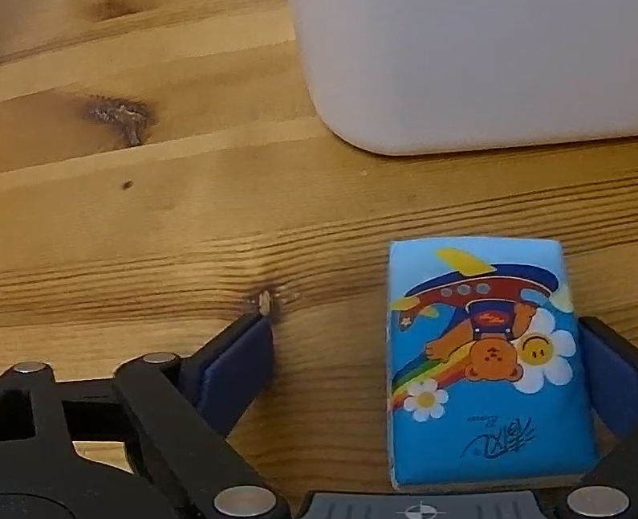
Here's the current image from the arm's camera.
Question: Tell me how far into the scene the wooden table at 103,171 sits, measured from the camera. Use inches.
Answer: 8.5 in

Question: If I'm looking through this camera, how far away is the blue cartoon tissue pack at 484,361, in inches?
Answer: 5.1 in

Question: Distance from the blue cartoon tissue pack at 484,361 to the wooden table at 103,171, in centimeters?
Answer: 15.7 cm

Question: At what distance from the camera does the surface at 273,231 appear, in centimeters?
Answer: 19.1 cm

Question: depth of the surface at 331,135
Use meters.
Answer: 0.210 m

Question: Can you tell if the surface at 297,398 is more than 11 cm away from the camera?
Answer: yes

